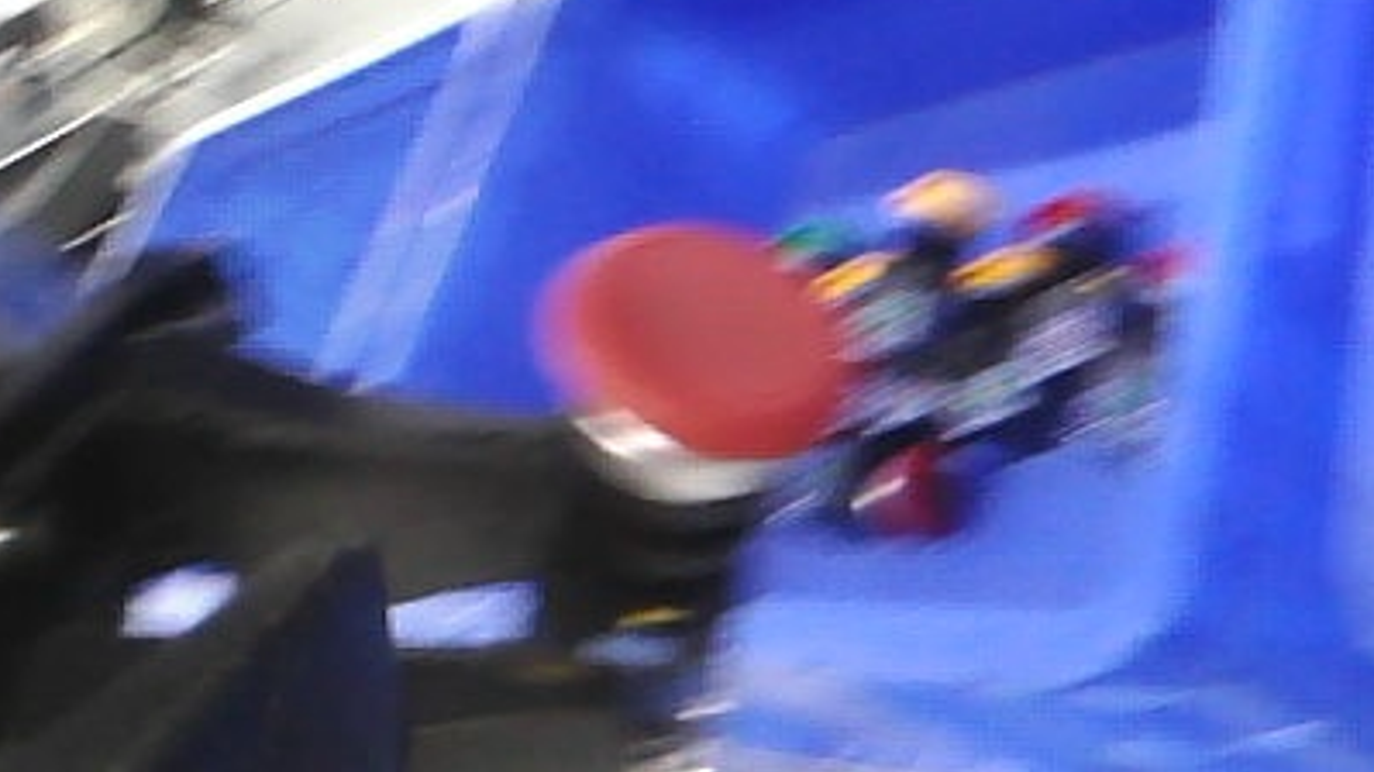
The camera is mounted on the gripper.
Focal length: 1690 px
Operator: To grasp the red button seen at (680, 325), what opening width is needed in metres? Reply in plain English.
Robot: The red button seen at (680, 325): about 0.036 m.
